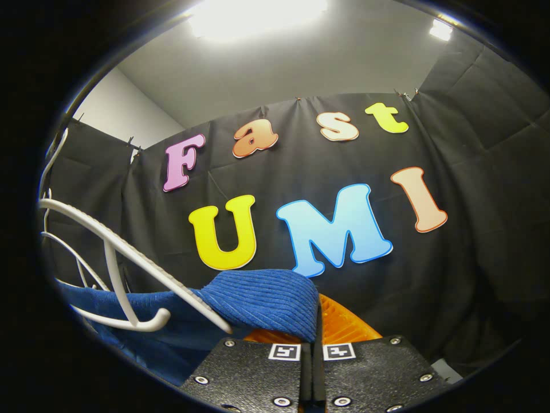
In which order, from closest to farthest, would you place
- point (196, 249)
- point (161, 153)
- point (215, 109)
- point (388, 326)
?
point (388, 326)
point (196, 249)
point (161, 153)
point (215, 109)

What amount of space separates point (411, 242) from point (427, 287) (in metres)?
0.237

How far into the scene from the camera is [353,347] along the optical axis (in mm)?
59

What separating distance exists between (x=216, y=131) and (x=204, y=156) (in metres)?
0.195

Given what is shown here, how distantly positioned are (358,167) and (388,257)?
0.435 meters

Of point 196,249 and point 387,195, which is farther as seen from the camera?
point 196,249

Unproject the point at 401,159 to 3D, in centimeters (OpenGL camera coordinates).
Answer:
(55.8, 25.0, -66.5)

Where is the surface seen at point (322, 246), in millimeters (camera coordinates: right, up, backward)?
(164, -161, -624)

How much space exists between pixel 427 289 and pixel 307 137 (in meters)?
0.933

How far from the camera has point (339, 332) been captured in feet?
0.268

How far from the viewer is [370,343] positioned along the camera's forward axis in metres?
0.058

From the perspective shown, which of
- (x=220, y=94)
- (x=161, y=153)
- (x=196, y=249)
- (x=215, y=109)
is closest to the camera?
(x=196, y=249)

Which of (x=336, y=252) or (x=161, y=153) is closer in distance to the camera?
(x=336, y=252)

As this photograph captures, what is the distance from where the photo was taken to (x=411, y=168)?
636 millimetres

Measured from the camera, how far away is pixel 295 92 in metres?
2.023

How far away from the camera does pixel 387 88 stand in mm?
1819

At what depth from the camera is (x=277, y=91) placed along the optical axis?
1984 millimetres

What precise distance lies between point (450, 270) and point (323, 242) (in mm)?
606

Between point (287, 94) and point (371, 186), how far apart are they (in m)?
2.158

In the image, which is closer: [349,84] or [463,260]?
[463,260]

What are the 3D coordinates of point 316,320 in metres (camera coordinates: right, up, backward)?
(0.024, -0.089, -0.102)

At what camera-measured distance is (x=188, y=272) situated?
0.700 metres

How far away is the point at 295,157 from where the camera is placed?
0.780m
